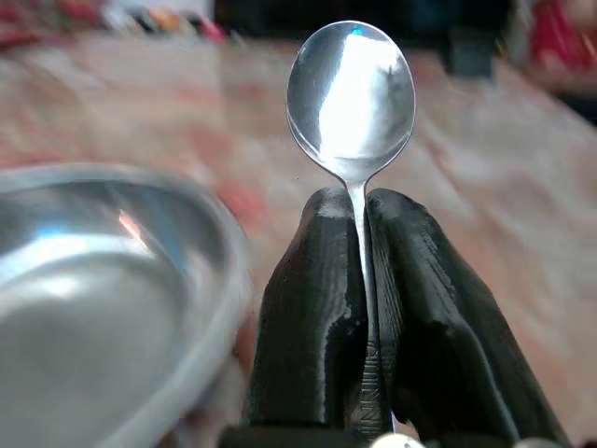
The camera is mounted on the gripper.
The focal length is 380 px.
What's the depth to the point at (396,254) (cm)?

Maybe 6.6 cm.

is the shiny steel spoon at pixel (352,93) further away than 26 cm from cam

No

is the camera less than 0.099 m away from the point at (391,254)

Yes

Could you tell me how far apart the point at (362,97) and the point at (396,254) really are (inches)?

2.4 in

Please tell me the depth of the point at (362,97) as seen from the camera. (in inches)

Close to 4.4 in.

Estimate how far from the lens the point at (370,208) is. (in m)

0.085 m or so.

